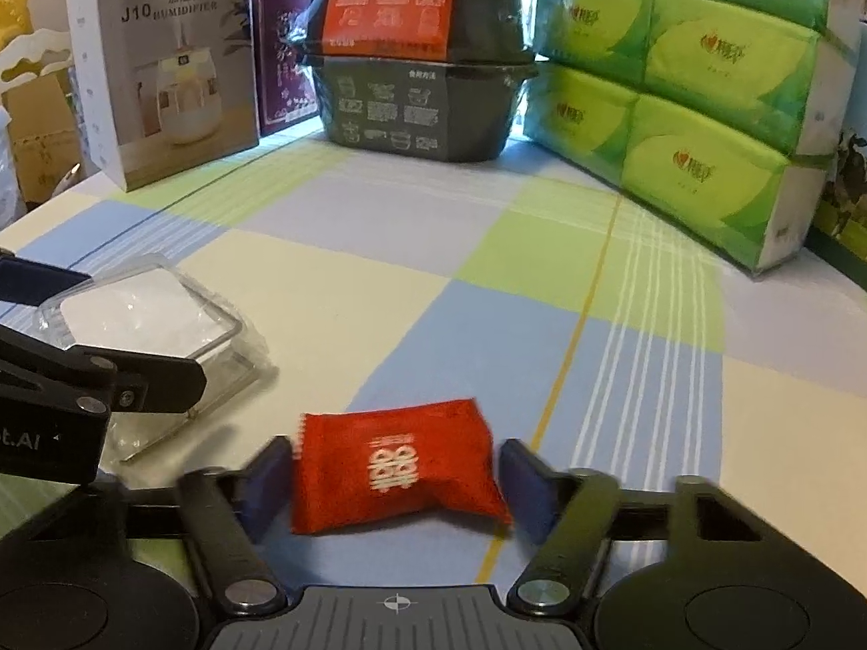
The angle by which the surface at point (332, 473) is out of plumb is 65°.
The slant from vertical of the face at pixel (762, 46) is 3°.
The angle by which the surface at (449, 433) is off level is 11°.
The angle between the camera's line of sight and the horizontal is 39°.
